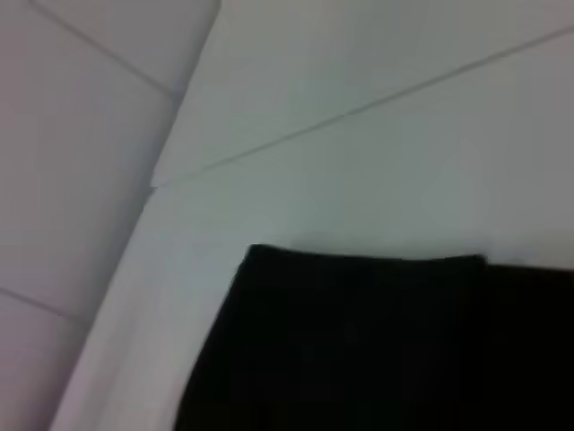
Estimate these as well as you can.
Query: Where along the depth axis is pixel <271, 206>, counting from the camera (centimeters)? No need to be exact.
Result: about 52 cm
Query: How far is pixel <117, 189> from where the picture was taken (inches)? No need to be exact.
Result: about 34 in
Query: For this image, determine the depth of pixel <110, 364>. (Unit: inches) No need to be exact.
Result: about 25 in
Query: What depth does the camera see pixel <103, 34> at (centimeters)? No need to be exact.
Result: about 88 cm
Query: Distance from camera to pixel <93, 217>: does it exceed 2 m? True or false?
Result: false
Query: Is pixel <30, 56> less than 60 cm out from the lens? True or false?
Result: false
